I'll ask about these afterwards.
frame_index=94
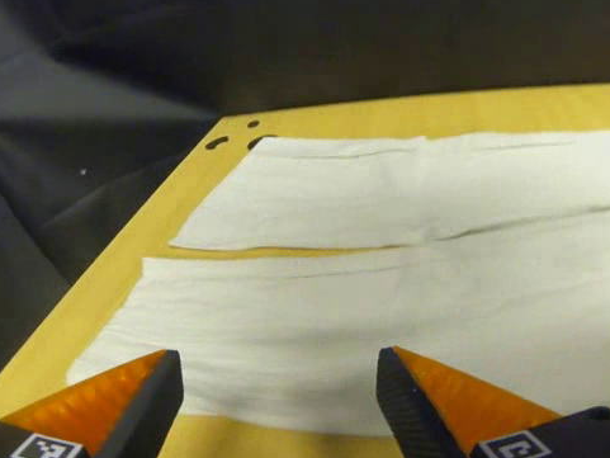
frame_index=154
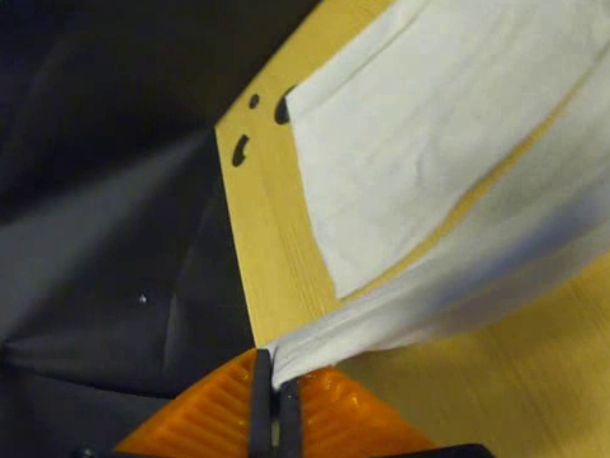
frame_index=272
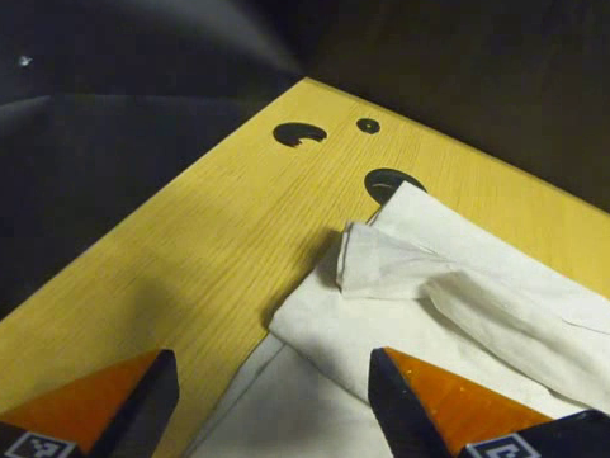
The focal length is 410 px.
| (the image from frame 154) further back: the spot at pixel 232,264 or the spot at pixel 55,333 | the spot at pixel 232,264 |
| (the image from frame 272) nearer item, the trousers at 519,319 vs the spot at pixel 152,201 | the trousers at 519,319 |
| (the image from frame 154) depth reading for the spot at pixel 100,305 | 23.2 in |
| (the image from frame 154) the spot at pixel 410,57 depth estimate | 12.7 in |
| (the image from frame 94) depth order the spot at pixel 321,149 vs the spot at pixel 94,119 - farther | the spot at pixel 94,119 |
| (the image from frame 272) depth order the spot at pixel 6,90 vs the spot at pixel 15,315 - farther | the spot at pixel 6,90 |
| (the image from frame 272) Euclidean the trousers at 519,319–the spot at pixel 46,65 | 19.5 in |
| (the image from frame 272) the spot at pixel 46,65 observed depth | 13.5 in |
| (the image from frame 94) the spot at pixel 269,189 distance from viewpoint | 20.8 in |
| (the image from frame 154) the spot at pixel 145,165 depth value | 23.7 in |
